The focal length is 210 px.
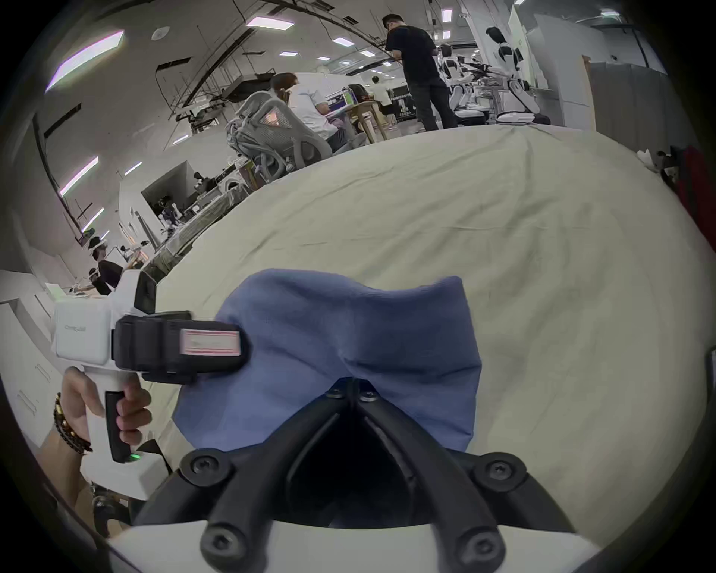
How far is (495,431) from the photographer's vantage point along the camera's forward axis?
0.08 metres

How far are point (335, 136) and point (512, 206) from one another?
139.6 cm

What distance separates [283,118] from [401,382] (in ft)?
4.33

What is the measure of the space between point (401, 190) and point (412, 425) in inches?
13.25

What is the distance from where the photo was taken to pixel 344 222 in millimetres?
305

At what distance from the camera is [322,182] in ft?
1.84

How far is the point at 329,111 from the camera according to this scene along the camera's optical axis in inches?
45.20

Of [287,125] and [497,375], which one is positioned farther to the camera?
[287,125]

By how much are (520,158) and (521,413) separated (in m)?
0.44

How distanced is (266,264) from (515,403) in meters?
0.34

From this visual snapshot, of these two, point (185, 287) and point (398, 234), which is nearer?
point (398, 234)

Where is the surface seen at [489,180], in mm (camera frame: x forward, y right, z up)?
(254, 197, 159)

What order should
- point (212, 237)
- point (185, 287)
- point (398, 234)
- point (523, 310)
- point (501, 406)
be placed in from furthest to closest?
point (212, 237)
point (185, 287)
point (398, 234)
point (523, 310)
point (501, 406)

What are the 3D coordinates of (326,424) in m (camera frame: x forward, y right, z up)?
(0.069, -0.012, -0.052)

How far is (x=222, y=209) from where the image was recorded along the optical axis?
1755 mm

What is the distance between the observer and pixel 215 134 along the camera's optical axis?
4.79m

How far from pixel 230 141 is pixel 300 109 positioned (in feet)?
3.03

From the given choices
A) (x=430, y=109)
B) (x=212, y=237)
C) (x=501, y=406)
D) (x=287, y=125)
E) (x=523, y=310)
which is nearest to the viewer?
(x=501, y=406)

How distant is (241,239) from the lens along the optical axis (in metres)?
0.48

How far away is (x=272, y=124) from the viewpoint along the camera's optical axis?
916 millimetres

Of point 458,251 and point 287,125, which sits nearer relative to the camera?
point 458,251

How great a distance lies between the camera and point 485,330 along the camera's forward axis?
12.4 centimetres

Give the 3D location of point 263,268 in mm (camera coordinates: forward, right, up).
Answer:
(301, -144, 28)
